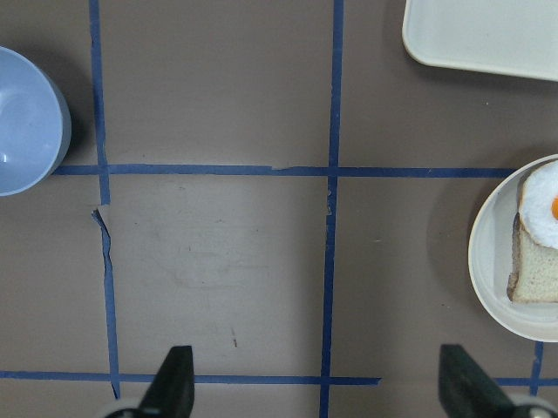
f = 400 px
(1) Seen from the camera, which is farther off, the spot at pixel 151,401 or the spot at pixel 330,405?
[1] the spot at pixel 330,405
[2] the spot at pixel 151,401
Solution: 1
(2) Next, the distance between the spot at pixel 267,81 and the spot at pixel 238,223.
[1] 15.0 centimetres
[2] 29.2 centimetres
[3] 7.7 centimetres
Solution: 1
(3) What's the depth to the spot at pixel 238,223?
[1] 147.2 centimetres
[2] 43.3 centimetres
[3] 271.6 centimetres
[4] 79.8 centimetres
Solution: 2
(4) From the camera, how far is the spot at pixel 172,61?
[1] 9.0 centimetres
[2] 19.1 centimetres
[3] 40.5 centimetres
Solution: 3
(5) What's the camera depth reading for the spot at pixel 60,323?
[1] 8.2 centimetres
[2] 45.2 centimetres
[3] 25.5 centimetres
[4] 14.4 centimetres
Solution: 2
